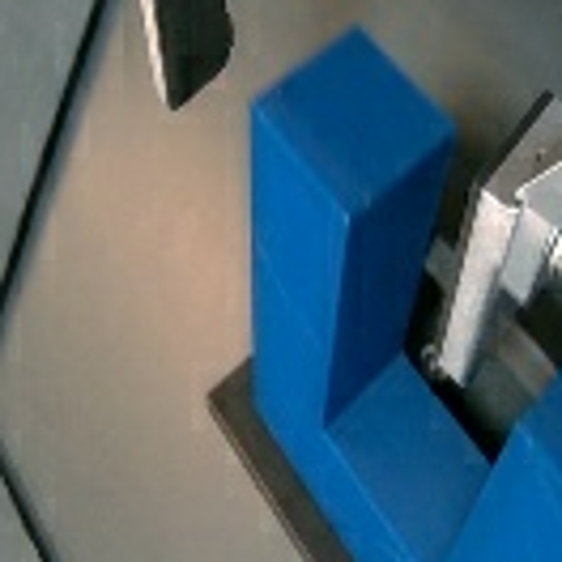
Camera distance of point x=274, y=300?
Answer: 16.4 centimeters
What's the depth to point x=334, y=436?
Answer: 17.3 centimeters
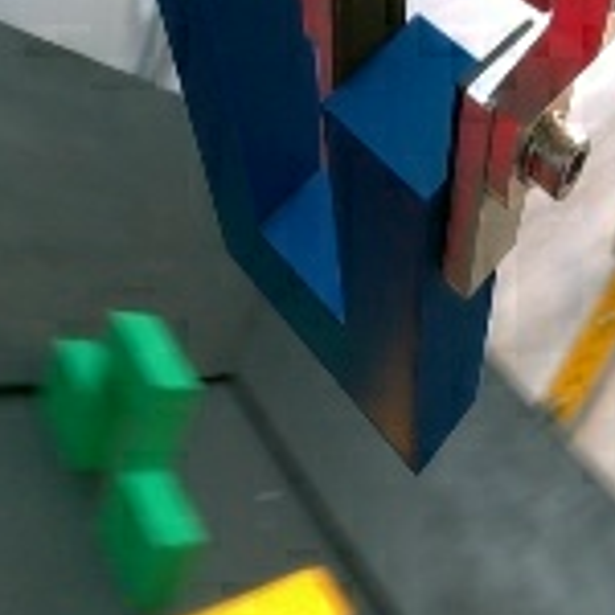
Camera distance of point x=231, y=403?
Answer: 63.9 centimeters
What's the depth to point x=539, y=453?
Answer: 56.4 centimeters
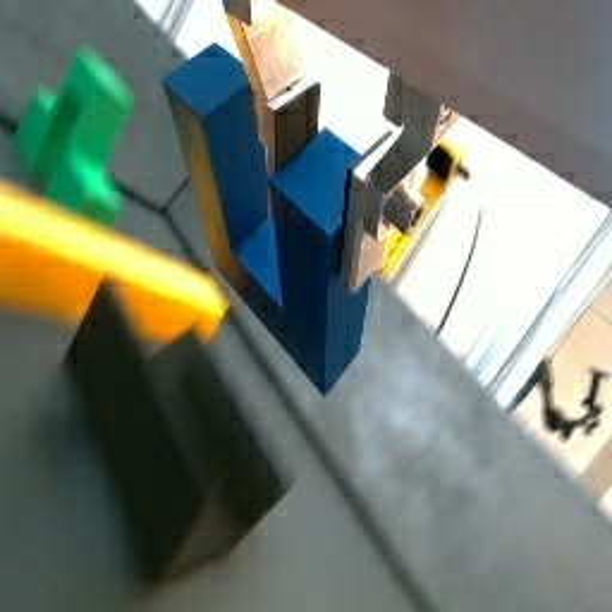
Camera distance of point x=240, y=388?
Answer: 36.0 centimeters
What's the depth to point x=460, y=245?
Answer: 55.5 centimeters
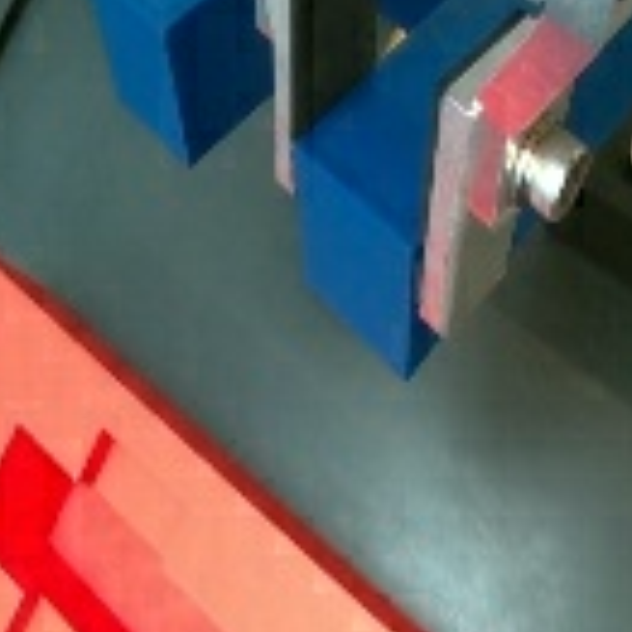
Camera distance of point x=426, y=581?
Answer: 27.1 centimeters
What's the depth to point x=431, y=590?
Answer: 27.0 centimeters
